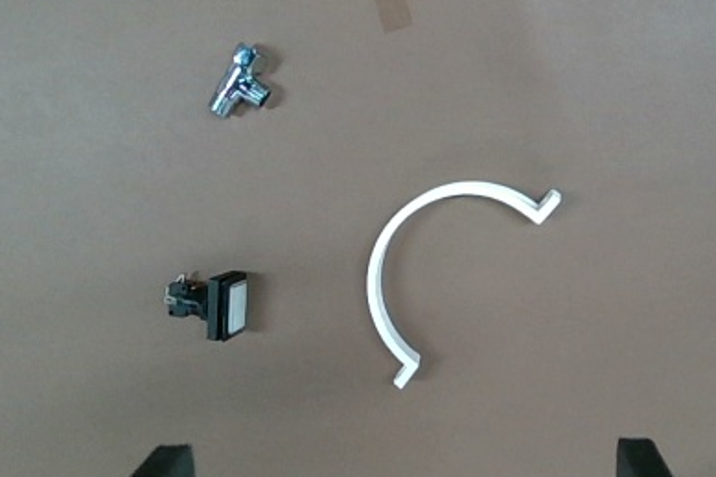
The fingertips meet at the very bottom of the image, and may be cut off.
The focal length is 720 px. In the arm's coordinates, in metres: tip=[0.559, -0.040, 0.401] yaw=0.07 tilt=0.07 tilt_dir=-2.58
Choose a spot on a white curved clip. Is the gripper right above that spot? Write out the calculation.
White curved clip: pixel (459, 188)
Where the gripper would land: (472, 203)
Gap right in the picture ≈ -0.010 m
Gap up in the picture ≈ 0.014 m
Picture right, in the arm's axes = (cos(yaw), sin(yaw)) = (cos(0.07), sin(0.07)) = (0.998, 0.070)
Picture up, in the arm's axes = (-sin(yaw), cos(yaw)) = (-0.070, 0.998)
Move = gap right × picture right + gap up × picture up = -0.010 × (0.998, 0.070) + 0.014 × (-0.070, 0.998) = (-0.011, 0.013) m
New position = tip + move = (0.559, -0.040) + (-0.011, 0.013) = (0.548, -0.027) m
Length of the move = √((-0.011)² + 0.013²) = 0.017 m
Lined up (within 0.02 m)? 0.017 < 0.02, so yes
